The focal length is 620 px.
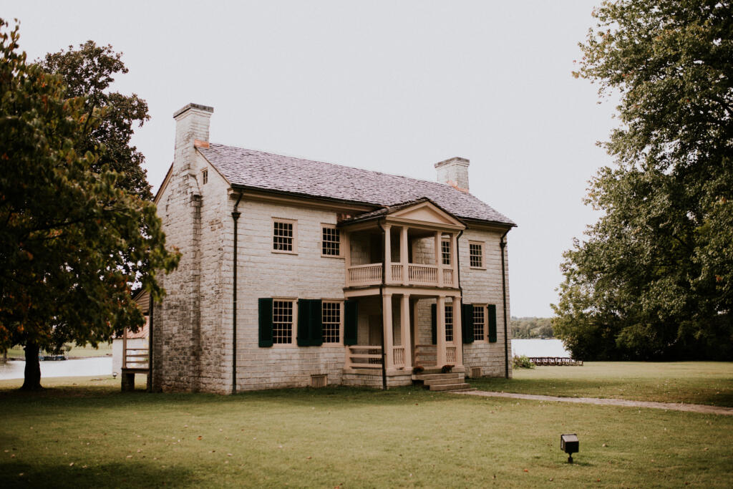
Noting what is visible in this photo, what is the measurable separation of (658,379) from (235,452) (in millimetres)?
21748

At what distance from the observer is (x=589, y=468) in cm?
877

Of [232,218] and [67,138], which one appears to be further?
[232,218]

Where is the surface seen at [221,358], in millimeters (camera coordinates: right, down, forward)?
(-4753, 3732, 20312)

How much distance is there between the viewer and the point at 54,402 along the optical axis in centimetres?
1856

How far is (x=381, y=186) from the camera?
88.1 ft

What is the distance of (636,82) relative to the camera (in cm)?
1900

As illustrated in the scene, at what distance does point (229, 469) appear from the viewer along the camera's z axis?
873 cm

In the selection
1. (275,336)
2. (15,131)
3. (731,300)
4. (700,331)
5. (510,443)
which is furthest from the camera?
(700,331)

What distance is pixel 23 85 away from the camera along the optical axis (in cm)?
829

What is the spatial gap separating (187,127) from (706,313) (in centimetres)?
1855

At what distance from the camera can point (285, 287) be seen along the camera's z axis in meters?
21.8

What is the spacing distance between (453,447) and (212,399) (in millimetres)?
10241

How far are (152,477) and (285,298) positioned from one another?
1348 cm

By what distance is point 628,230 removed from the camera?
1952 centimetres

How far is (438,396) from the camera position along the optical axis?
18.8m

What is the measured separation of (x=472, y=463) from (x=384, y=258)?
47.5 feet

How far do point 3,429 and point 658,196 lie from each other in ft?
56.7

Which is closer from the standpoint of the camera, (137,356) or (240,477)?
(240,477)

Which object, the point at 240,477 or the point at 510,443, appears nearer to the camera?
the point at 240,477

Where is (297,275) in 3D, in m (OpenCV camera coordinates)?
(-2.47, 1.10, 22.14)

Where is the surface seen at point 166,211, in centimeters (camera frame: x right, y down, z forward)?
(-780, -128, 2416)

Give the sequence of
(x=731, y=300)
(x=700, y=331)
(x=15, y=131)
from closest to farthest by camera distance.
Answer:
1. (x=15, y=131)
2. (x=731, y=300)
3. (x=700, y=331)
